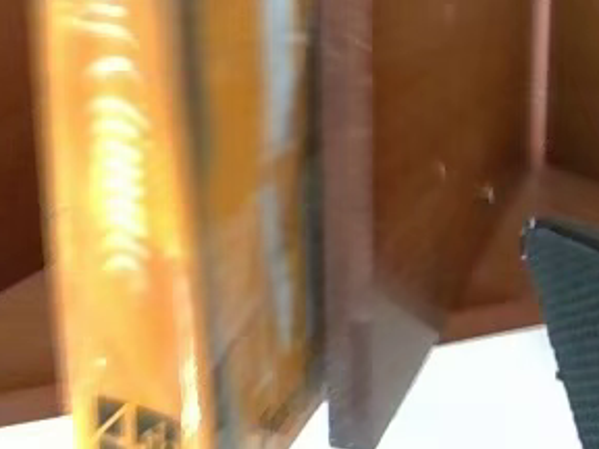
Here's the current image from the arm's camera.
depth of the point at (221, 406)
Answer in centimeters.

Looks like 13.6 cm.

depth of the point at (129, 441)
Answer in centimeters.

Looks like 13.6 cm.

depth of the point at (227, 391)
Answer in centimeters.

Looks like 13.7 cm.

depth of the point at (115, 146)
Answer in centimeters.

Looks like 12.2 cm.

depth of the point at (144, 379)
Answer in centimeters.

Looks like 13.1 cm.

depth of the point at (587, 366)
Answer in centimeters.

Looks like 10.0 cm.

